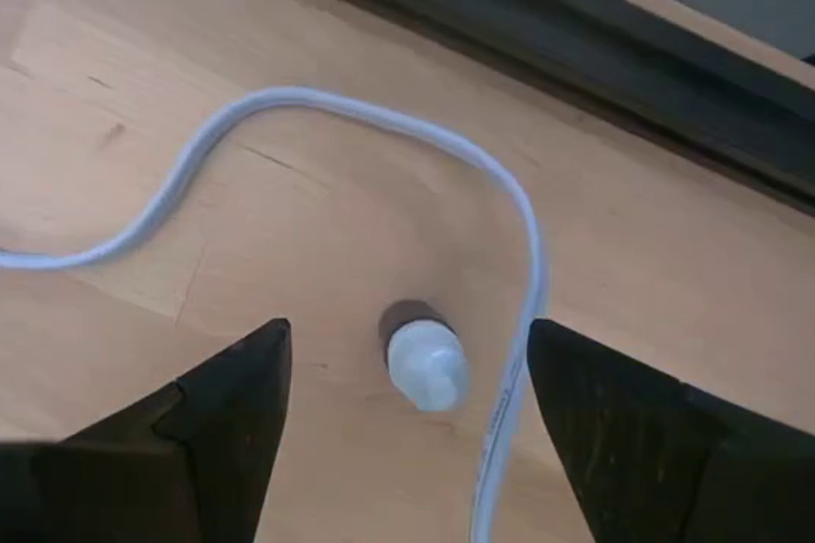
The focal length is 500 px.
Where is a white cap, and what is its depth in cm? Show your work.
Location: (427, 359)
Endpoints: (428, 320), (428, 411)
Size in pixels = 411 - 320 = 91 px
True size ~ 2.2 cm
Distance = focal length * true size / size in pixels = 500 * 2.2 / 91 = 12.1 cm
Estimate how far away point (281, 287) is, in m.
0.139
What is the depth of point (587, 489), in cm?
8.6
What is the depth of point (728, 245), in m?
0.138
